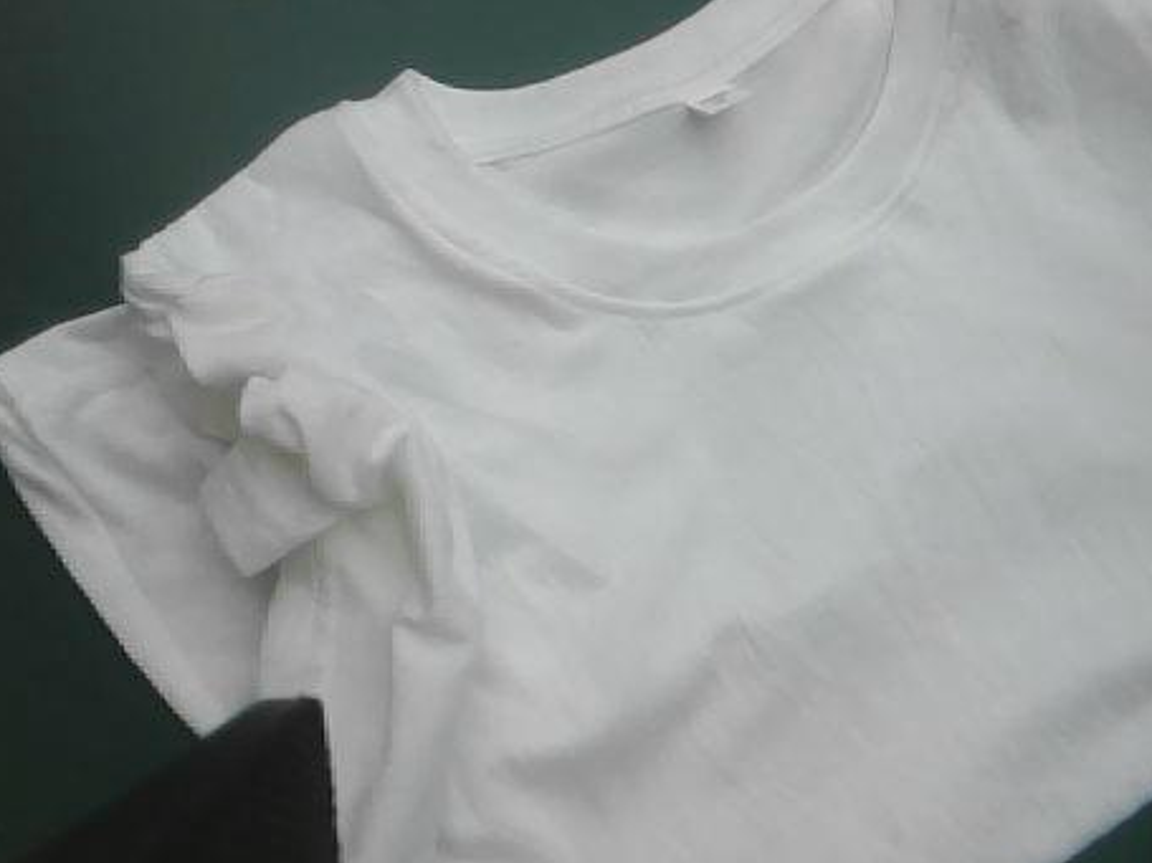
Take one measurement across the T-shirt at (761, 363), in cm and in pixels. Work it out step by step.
Real size ≈ 26.8 cm
Edges: (570, 73), (1080, 846)
Apparent size = √((1080 − 570)² + (846 − 73)²) = 926 px
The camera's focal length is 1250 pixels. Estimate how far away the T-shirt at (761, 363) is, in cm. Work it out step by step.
Depth = focal length × real size / apparent size = 1250 × 26.8 / 926 = 36.2 cm
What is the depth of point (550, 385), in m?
0.350
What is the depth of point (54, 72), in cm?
34.7
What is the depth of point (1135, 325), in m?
0.390
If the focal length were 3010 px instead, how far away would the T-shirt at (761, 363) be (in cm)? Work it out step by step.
Depth = focal length × real size / apparent size = 3010 × 26.8 / 926 = 87.1 cm
